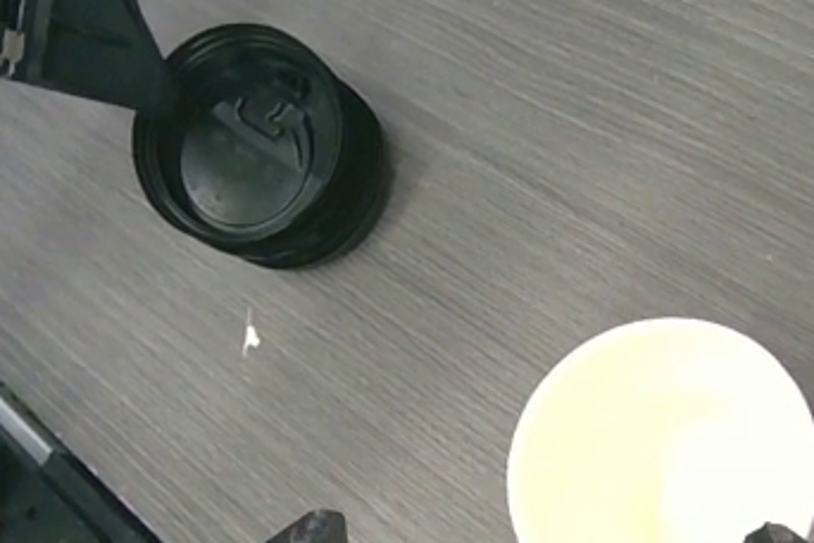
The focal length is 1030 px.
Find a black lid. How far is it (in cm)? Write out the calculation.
Location: (263, 153)
Opposite edges: (215, 243), (318, 58)
Size in the image = sqrt((318 - 215)^2 + (243 - 58)^2) = 212 px
Actual size ≈ 8.7 cm
Depth = focal length * actual size / size in the image = 1030 * 8.7 / 212 = 42.3 cm
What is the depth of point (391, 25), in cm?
49.4
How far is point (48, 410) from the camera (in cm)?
51.8
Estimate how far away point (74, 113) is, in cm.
56.0
